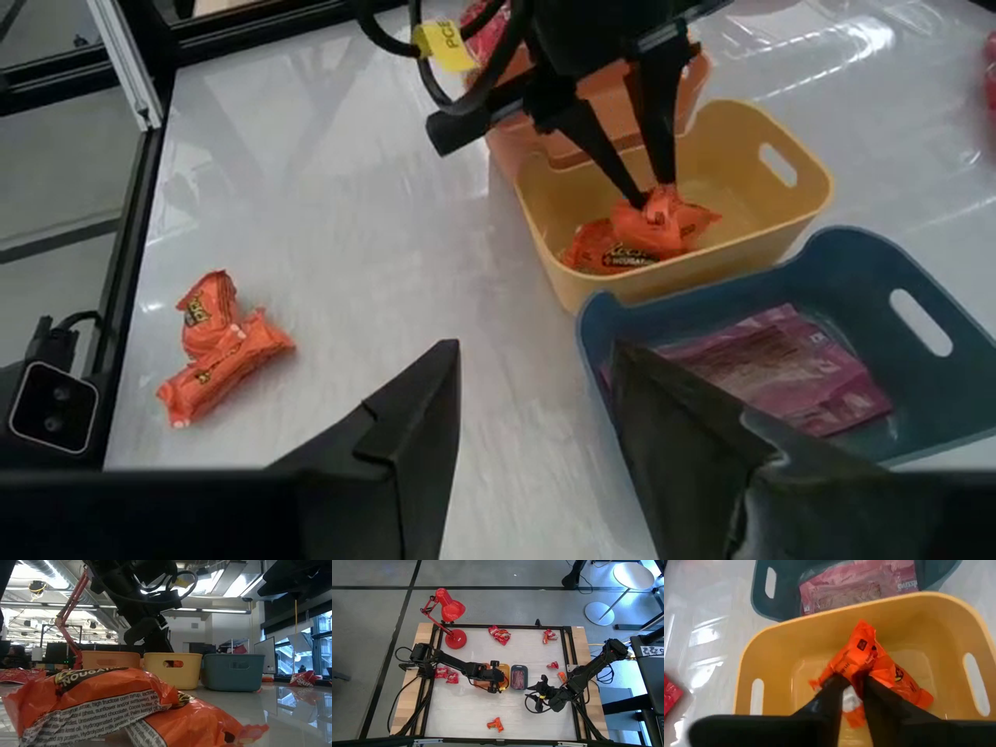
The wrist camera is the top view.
[request] Determine the axial distance between the fingertips and the grey tray at column 872, row 280.
[reply] 12.9 cm
[request] Sideways, where's the grey tray at column 872, row 280 compared to the fingertips?
[reply] Right by 16.9 cm
